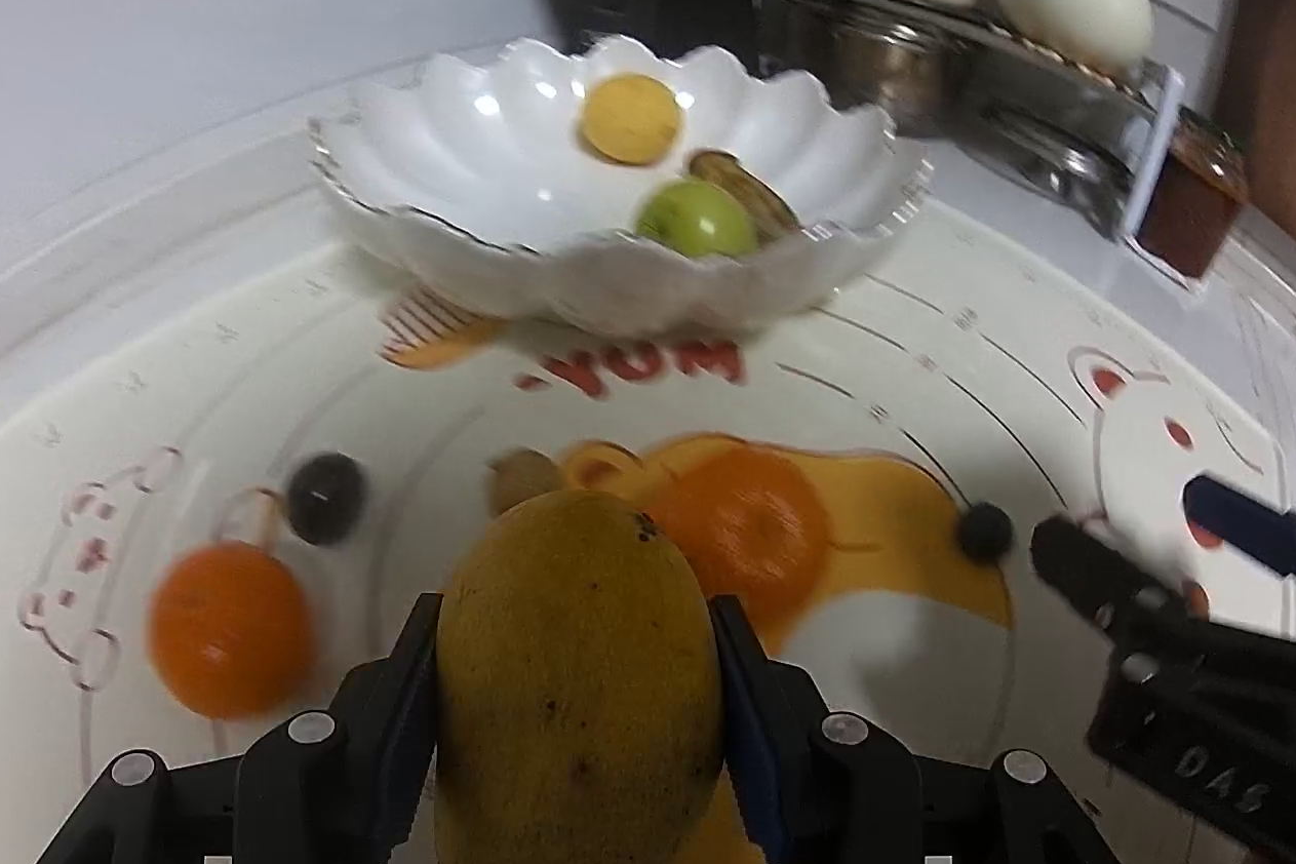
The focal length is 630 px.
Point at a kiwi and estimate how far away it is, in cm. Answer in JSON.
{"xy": [522, 476], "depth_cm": 17.7}
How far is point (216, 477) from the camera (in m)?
0.199
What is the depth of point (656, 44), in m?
0.357
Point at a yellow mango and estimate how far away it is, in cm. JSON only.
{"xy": [580, 706], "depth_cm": 8.5}
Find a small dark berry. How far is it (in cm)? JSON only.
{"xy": [986, 531], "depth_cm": 17.0}
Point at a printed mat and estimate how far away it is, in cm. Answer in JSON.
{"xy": [893, 387], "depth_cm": 23.2}
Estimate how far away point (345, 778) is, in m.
0.069
